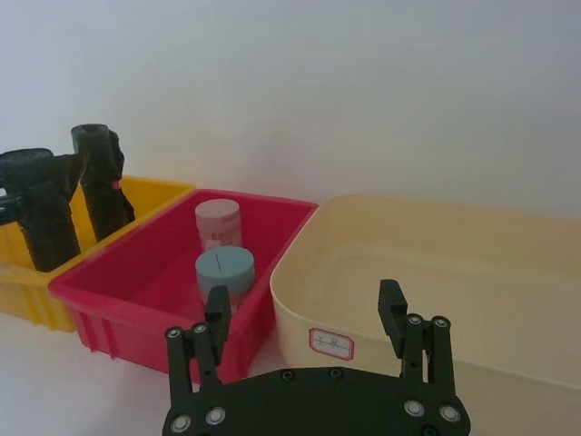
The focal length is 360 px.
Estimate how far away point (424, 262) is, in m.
0.445
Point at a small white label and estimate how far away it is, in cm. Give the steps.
Pixel: (325, 342)
Edge pixels: (309, 338), (353, 350)
Apparent span = sqrt((353 - 309)^2 + (350 - 338)^2) = 46 px
True span: about 3.1 cm
Depth = focal length * true span / apparent span = 360 * 3.1 / 46 = 24.3 cm
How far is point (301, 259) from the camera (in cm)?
37.2
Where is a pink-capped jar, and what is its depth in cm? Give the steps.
Pixel: (219, 213)
Edge pixels: (197, 226), (240, 221)
Apparent span = sqrt((240 - 197)^2 + (226 - 221)^2) = 43 px
True span: about 4.6 cm
Depth = focal length * true span / apparent span = 360 * 4.6 / 43 = 38.5 cm
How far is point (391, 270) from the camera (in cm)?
43.3
